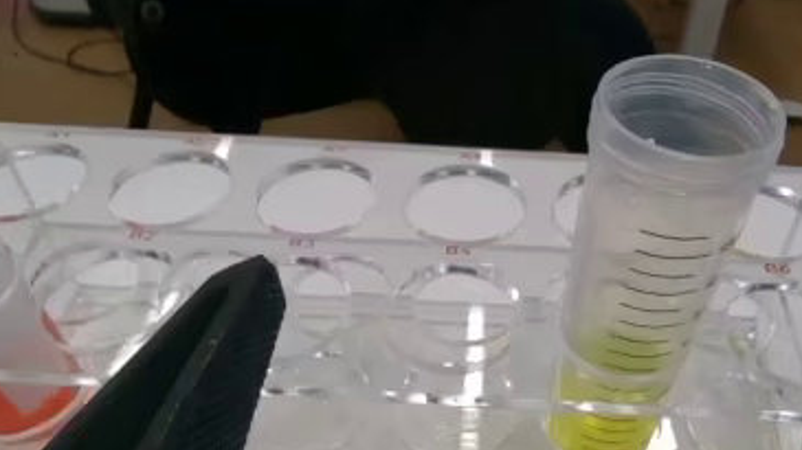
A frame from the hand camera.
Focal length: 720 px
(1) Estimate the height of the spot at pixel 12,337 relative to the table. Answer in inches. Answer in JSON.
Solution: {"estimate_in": 2.3}
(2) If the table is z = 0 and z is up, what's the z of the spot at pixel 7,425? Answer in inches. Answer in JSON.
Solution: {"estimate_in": 1.3}
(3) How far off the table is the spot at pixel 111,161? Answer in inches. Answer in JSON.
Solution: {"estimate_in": 0.0}
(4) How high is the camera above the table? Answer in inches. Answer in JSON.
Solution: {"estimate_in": 7.3}
